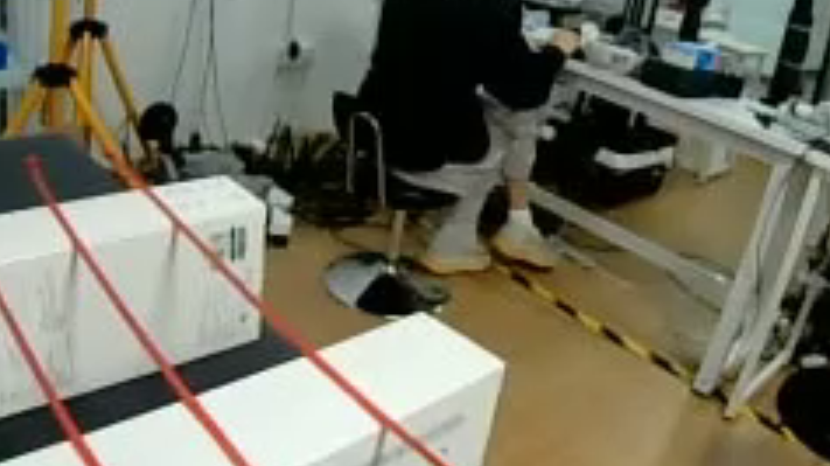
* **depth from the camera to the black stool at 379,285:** 217.8 cm
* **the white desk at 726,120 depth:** 177.2 cm
